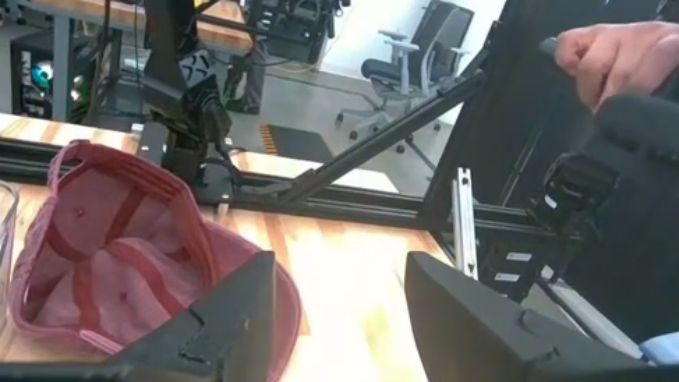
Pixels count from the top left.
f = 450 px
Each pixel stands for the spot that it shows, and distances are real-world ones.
[INFO] range the spot at (x=618, y=6) to the spot at (x=439, y=308): 275.2 cm
[INFO] closest to lens, the spot at (x=438, y=115) or the spot at (x=425, y=57): the spot at (x=438, y=115)
[INFO] nearer the camera, the spot at (x=439, y=308) or the spot at (x=45, y=130): the spot at (x=439, y=308)
